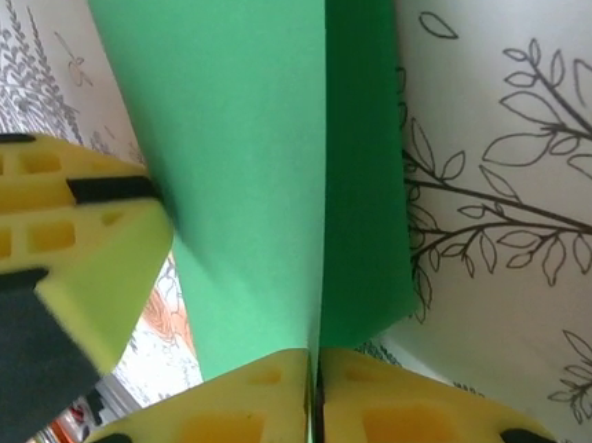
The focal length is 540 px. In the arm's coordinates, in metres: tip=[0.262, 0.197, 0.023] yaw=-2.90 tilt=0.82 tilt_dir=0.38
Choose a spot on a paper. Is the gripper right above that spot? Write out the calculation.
Paper: pixel (234, 85)
Going straight down, the gripper lands at: (372, 322)
Gap right in the image ≈ -0.024 m
Gap up in the image ≈ 0.044 m
Image right, in the arm's axes = (cos(yaw), sin(yaw)) = (cos(-2.90), sin(-2.90)) = (-0.971, -0.239)
Image up, in the arm's axes = (-sin(yaw), cos(yaw)) = (0.239, -0.971)
Move = gap right * image right + gap up * image up = -0.024 * (-0.971, -0.239) + 0.044 * (0.239, -0.971) = (0.034, -0.037) m
Goal = tip + move = (0.262, 0.197) + (0.034, -0.037) = (0.296, 0.160) m
Distance to move = sqrt(0.034^2 + (-0.037)^2) = 0.050 m
Lined up (within 0.02 m)? 0.050 >= 0.02, so no
